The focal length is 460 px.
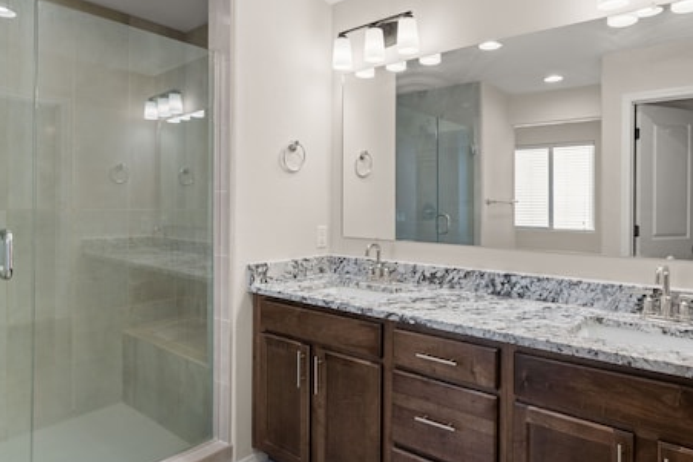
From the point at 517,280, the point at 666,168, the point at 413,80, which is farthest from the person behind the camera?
the point at 413,80

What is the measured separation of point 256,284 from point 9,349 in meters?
0.97

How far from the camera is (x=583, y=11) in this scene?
1809 millimetres

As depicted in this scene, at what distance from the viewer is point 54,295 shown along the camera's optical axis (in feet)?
6.42

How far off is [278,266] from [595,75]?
1.73 meters

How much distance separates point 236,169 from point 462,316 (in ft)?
4.18

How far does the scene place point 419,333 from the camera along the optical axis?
5.66 feet

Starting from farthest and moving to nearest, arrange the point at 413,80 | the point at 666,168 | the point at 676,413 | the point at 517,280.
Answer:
1. the point at 413,80
2. the point at 517,280
3. the point at 666,168
4. the point at 676,413

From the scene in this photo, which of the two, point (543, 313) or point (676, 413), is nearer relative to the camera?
point (676, 413)

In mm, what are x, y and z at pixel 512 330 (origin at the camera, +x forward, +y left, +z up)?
(1494, -543, -321)

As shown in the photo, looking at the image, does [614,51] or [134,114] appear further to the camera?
[134,114]

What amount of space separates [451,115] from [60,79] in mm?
1718

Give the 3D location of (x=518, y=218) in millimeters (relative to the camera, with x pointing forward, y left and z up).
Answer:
(2025, -774, 57)

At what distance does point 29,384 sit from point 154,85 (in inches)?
52.9

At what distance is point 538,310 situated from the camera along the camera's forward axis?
1.78m

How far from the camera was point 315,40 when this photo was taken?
2.62 metres

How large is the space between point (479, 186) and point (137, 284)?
1.65m

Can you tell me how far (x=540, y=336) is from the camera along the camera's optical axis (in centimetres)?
142

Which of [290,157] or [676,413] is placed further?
[290,157]

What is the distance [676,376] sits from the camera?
1.20 metres

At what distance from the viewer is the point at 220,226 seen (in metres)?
2.32

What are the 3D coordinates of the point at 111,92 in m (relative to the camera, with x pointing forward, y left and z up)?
(2.06, 1.02, 0.61)

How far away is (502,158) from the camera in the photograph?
2055mm
